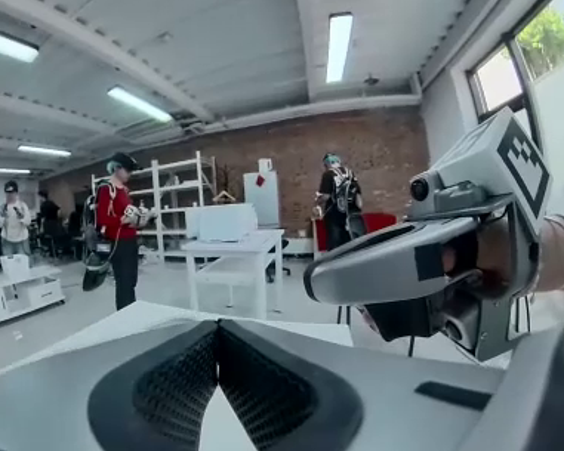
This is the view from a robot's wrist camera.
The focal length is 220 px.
(1) From the camera's point of view, is the surface at [271, 56] or the surface at [49, 182] farther away? Reply in plain English.
Solution: I think the surface at [49, 182].
(2) Checking: how far is the surface at [157, 204] from my camera right now, in metres? Reply in plain English.
Solution: About 3.74 metres from the camera.
(3) Depth reading at the surface at [268, 169], in metres? Reply in plain English.
Solution: 3.65 metres or so.
(4) Find the depth of the surface at [419, 240]. In metres, please. Reply in plain English.
Solution: 0.12 metres.
